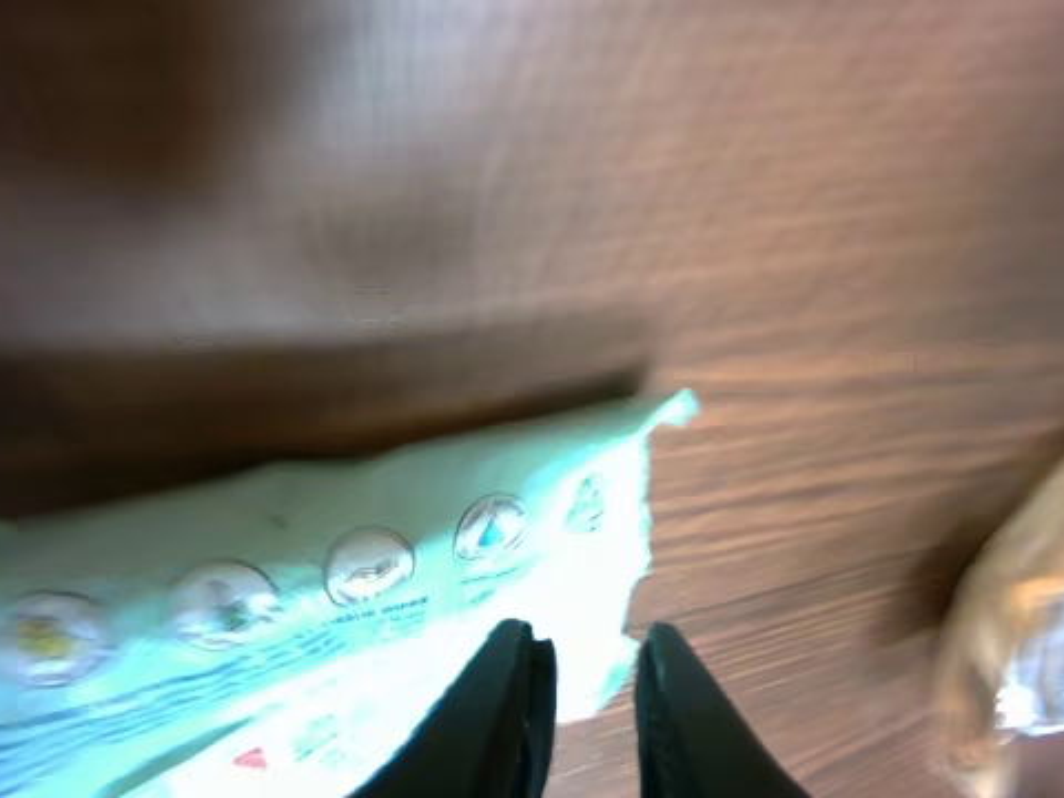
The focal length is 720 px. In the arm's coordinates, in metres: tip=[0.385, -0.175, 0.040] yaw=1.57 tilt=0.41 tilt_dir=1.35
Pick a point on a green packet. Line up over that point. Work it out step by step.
Green packet: pixel (198, 641)
Spot straight below the gripper: (497, 492)
Offset right in the image ≈ -0.050 m
Offset up in the image ≈ -0.011 m
Image right, in the arm's axes = (cos(yaw), sin(yaw)) = (cos(1.57), sin(1.57)) = (0.001, 1.000)
Image up, in the arm's axes = (-sin(yaw), cos(yaw)) = (-1.000, 0.001)
Move = offset right * image right + offset up * image up = -0.050 * (0.001, 1.000) + (-0.011) * (-1.000, 0.001) = (0.011, -0.050) m
New position = tip + move = (0.385, -0.175) + (0.011, -0.050) = (0.396, -0.225) m
Length of the move = sqrt(0.011^2 + (-0.050)^2) = 0.051 m
Lined up before moving (within 0.02 m)? 0.051 >= 0.02, so no
